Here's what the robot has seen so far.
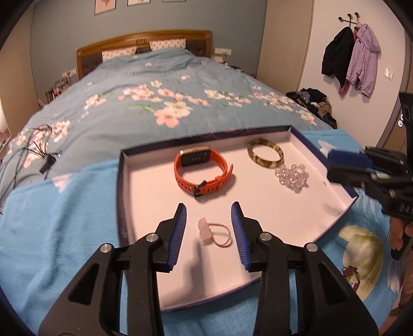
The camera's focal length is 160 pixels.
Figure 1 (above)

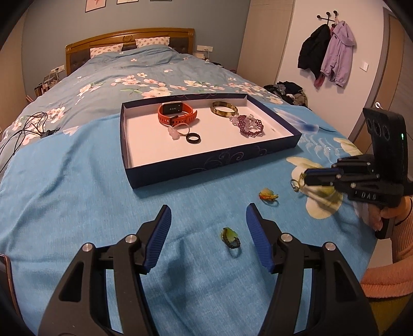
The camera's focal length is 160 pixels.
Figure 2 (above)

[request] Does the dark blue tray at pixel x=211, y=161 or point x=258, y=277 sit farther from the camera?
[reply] The dark blue tray at pixel x=211, y=161 is the farther one.
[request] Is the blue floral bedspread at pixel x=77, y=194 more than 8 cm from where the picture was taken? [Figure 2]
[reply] yes
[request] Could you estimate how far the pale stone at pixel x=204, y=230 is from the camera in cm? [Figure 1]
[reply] The pale stone at pixel x=204, y=230 sits about 14.6 cm away.
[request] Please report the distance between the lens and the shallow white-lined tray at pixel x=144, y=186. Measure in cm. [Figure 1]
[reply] 18.1 cm from the camera.
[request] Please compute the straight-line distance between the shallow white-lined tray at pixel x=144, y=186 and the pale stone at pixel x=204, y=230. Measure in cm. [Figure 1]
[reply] roughly 8.9 cm
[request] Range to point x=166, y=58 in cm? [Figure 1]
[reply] I'd estimate 131.9 cm.
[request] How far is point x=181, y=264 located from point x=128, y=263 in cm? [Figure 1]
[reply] I get 7.4 cm.
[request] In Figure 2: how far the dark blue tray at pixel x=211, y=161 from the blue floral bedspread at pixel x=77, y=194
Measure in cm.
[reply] About 17.4 cm apart.
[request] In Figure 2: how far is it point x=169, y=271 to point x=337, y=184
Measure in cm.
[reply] roughly 20.7 cm
